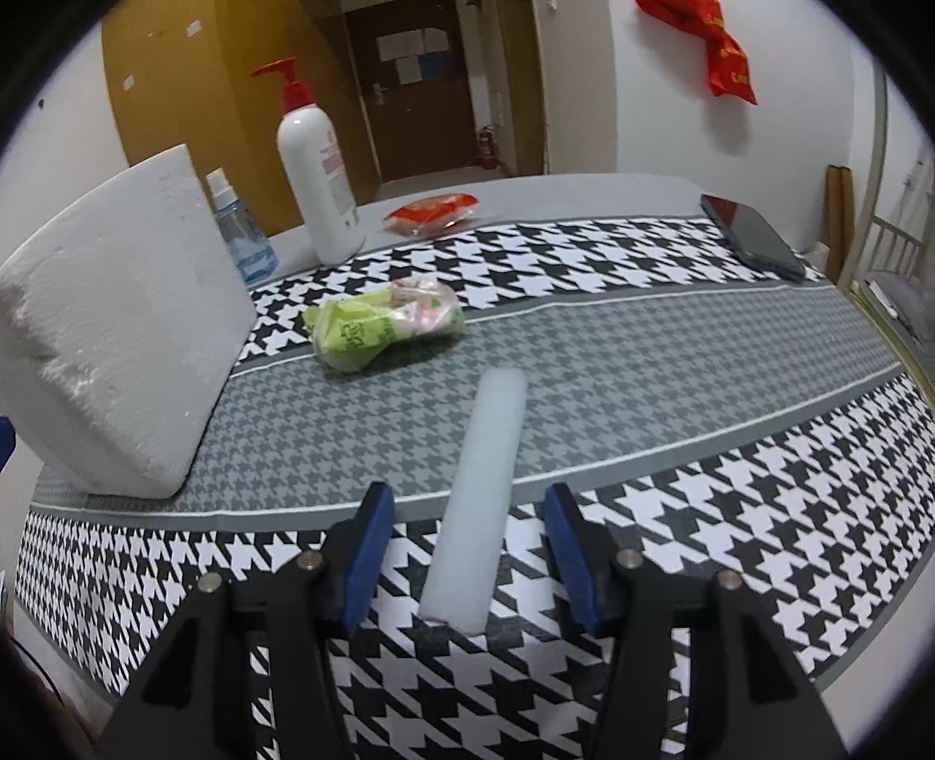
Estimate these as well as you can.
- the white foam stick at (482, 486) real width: 23 millimetres.
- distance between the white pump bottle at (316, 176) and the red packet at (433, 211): 104 millimetres.
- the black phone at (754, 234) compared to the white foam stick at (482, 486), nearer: The white foam stick.
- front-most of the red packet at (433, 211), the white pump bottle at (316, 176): The white pump bottle.
